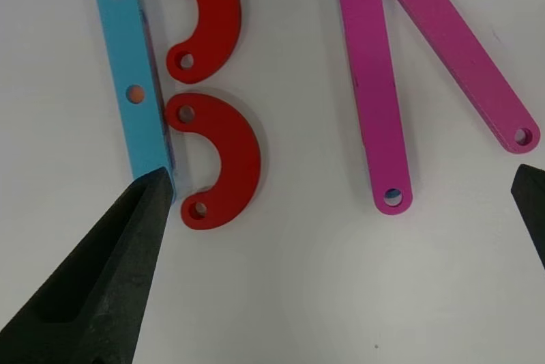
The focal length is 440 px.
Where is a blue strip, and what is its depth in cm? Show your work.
Location: (132, 78)
Edges: (113, 80), (156, 72)
Apparent span = √((156 - 113)² + (80 - 72)²) = 44 px
Physical span ≈ 2.2 cm
Distance from the camera = focal length · physical span / apparent span = 440 · 2.2 / 44 = 22.0 cm
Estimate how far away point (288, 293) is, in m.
0.246
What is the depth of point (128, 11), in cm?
21.2
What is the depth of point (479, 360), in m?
0.248
